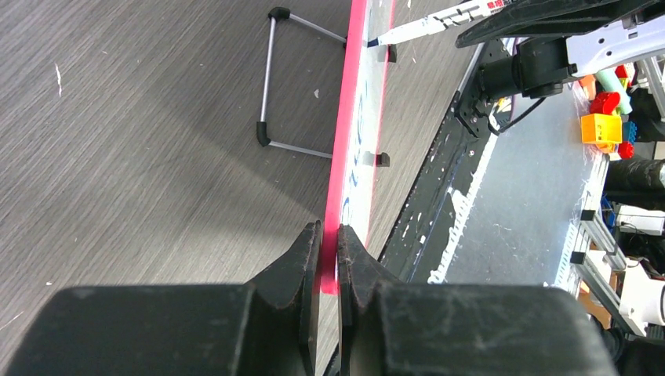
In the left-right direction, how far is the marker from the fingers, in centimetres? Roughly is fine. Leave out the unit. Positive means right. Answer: 5
